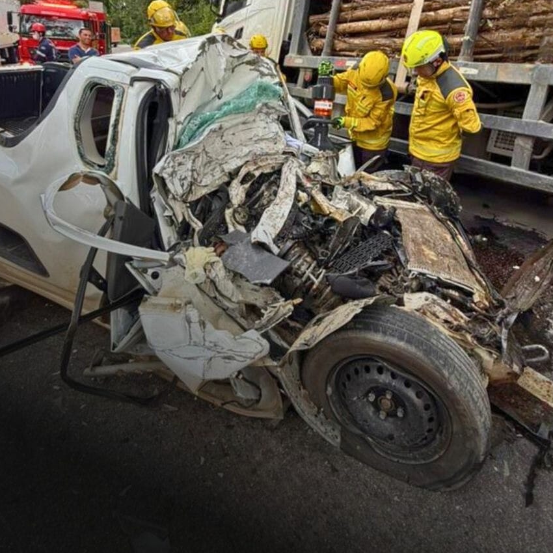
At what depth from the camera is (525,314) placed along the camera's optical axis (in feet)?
7.85

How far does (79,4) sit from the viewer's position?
106ft

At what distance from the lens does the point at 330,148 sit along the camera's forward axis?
3552 mm

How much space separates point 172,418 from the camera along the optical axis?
2.32 m

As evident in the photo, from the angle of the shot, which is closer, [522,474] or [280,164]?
[522,474]

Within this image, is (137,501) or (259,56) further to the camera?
(259,56)

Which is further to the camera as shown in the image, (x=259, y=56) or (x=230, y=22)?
(x=230, y=22)

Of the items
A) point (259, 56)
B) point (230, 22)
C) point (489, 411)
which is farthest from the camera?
point (230, 22)

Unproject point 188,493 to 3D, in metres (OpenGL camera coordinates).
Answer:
(-0.39, -0.96, -1.96)

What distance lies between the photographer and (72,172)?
90.4 inches

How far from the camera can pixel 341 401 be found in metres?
2.08

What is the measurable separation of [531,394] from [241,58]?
2.80 m

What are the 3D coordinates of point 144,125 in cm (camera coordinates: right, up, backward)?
(-68, 78, -221)

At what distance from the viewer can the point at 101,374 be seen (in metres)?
2.43

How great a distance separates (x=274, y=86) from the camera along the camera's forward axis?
312 centimetres

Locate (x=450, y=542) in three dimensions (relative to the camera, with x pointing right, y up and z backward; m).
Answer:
(0.71, -1.08, -1.81)

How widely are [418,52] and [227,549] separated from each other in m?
3.76

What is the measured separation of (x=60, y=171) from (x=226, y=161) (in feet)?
2.94

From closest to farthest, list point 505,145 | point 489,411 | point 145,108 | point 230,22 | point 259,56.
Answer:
1. point 489,411
2. point 145,108
3. point 259,56
4. point 505,145
5. point 230,22

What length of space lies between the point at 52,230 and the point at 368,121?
340cm

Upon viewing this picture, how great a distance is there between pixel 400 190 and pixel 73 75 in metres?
2.10

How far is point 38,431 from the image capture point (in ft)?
7.26

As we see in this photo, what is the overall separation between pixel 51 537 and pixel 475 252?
151 inches
